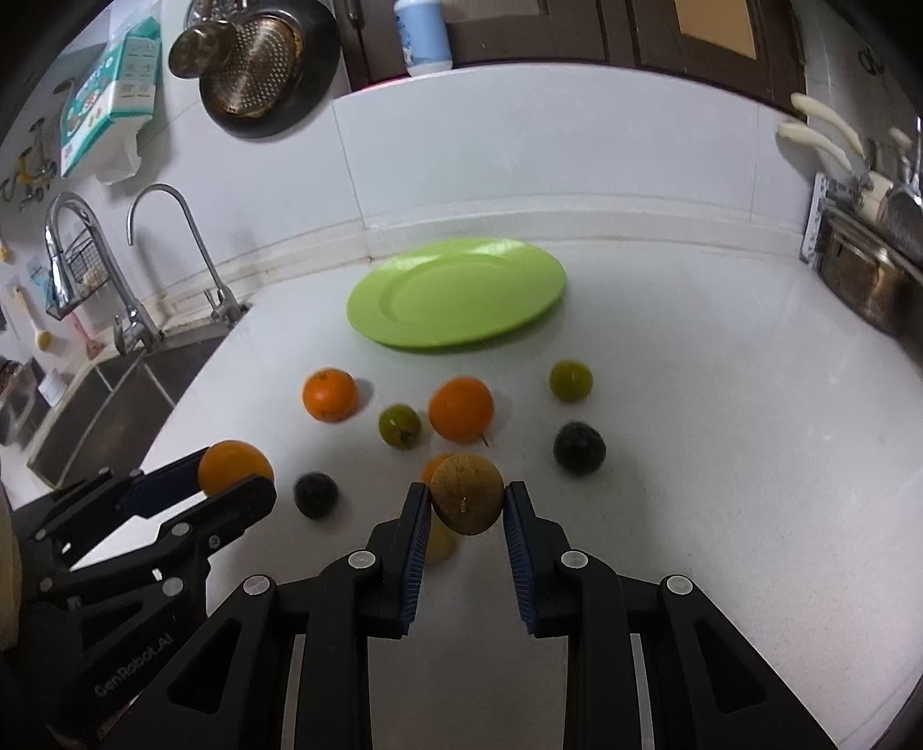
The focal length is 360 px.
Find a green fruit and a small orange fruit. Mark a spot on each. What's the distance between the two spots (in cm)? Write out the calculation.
Green fruit: at (398, 423), depth ≈ 21.2 cm
Small orange fruit: at (328, 394), depth ≈ 23.5 cm
Difference in the image plane ≈ 5.8 cm
Depth difference = 23.5 - 21.2 = 2.3 cm
Straight-line distance = √(difference in the image plane² + depth difference²) = √(5.8² + 2.3²) = 6.2 cm
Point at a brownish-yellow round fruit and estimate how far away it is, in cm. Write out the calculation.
Location: (466, 485)
Opposite edges: (466, 454), (466, 535)
Size in the image = 535 - 454 = 81 px
True size ≈ 2.7 cm
Distance from the camera = focal length × true size / size in the image = 360 × 2.7 / 81 = 12.0 cm
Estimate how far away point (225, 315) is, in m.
0.441
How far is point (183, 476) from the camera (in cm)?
12.6
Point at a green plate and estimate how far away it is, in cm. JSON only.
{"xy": [450, 292], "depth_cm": 35.4}
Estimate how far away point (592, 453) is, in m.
0.181
